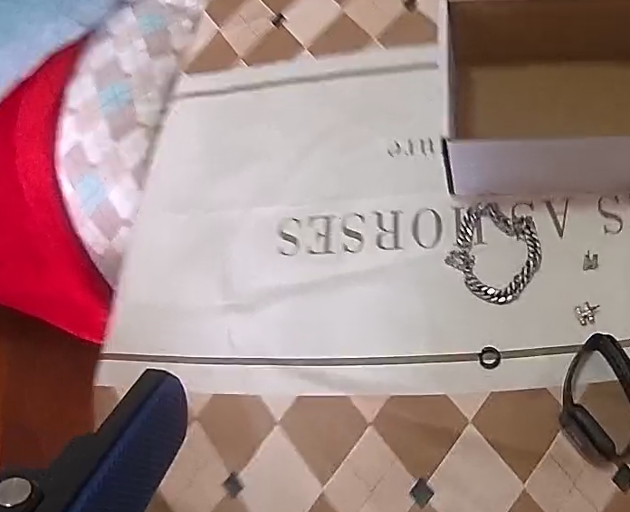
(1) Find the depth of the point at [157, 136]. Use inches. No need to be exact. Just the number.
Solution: 18
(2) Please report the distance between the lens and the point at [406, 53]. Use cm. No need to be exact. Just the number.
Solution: 42
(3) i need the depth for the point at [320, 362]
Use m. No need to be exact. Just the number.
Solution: 0.35
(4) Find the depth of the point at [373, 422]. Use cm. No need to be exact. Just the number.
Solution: 33
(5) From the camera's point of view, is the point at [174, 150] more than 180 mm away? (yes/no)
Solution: yes
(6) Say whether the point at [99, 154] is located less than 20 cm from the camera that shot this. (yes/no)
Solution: no
